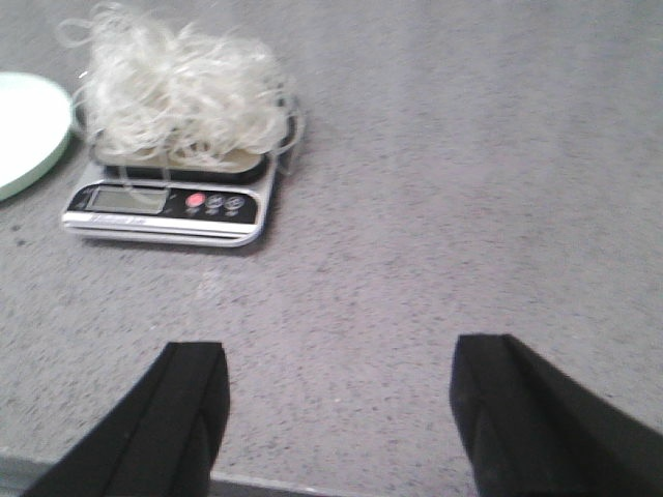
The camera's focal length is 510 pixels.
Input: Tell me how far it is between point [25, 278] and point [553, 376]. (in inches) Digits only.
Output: 14.7
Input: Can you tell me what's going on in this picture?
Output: Two dark gripper fingers reach over a speckled grey countertop, where a silver and black digital scale holds a tangled heap of pale, stringy material beside a partly visible pale green round dish.
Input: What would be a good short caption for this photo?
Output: Pale strands on a digital scale
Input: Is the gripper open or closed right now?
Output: The gripper is open, with a wide gap between its two dark fingers.
